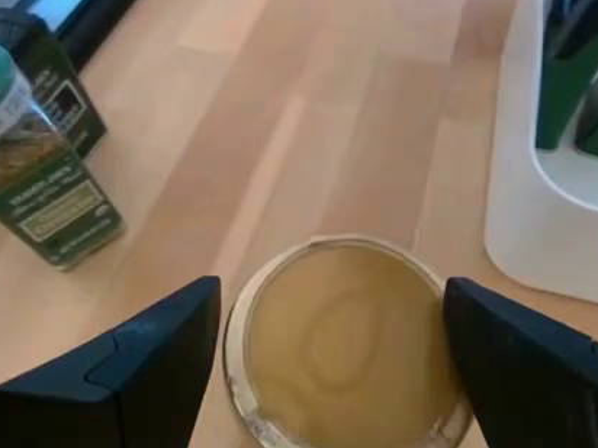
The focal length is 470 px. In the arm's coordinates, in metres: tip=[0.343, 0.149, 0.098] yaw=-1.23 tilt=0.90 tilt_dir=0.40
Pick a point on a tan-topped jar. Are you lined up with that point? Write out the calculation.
Tan-topped jar: at (341, 338)
Where the gripper would land if it went straight down: (335, 302)
Gap right in the image ≈ 0.001 m
Gap up in the image ≈ -0.009 m
Image right, in the arm's axes = (cos(yaw), sin(yaw)) = (cos(-1.23), sin(-1.23)) = (0.334, -0.942)
Image up, in the arm's axes = (-sin(yaw), cos(yaw)) = (0.942, 0.334)
Move = gap right × image right + gap up × image up = 0.001 × (0.334, -0.942) + (-0.009) × (0.942, 0.334) = (-0.008, -0.004) m
Target = tip + move = (0.343, 0.149) + (-0.008, -0.004) = (0.335, 0.145) m
Distance to move = √((-0.008)² + (-0.004)²) = 0.009 m
Lined up (within 0.02 m)? 0.009 < 0.02, so yes
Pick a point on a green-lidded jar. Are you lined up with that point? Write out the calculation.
Green-lidded jar: at (5, 154)
Where the gripper would land if it went straight down: (335, 302)
Gap right in the image ≈ -0.121 m
Gap up in the image ≈ 0.072 m
Image right, in the arm's axes = (cos(yaw), sin(yaw)) = (cos(-1.23), sin(-1.23)) = (0.334, -0.942)
Image up, in the arm's axes = (-sin(yaw), cos(yaw)) = (0.942, 0.334)
Move = gap right × image right + gap up × image up = -0.121 × (0.334, -0.942) + 0.072 × (0.942, 0.334) = (0.027, 0.138) m
Target = tip + move = (0.343, 0.149) + (0.027, 0.138) = (0.370, 0.287) m
Distance to move = √(0.027² + 0.138²) = 0.141 m
Lined up (within 0.02 m)? 0.141 ≥ 0.02, so no
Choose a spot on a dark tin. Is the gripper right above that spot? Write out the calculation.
Dark tin: at (41, 73)
Where the gripper would land if it went straight down: (335, 302)
Gap right in the image ≈ -0.139 m
Gap up in the image ≈ 0.143 m
Image right, in the arm's axes = (cos(yaw), sin(yaw)) = (cos(-1.23), sin(-1.23)) = (0.334, -0.942)
Image up, in the arm's axes = (-sin(yaw), cos(yaw)) = (0.942, 0.334)
Move = gap right × image right + gap up × image up = -0.139 × (0.334, -0.942) + 0.143 × (0.942, 0.334) = (0.088, 0.179) m
Target = tip + move = (0.343, 0.149) + (0.088, 0.179) = (0.431, 0.328) m
Distance to move = √(0.088² + 0.179²) = 0.199 m
Lined up (within 0.02 m)? 0.199 ≥ 0.02, so no
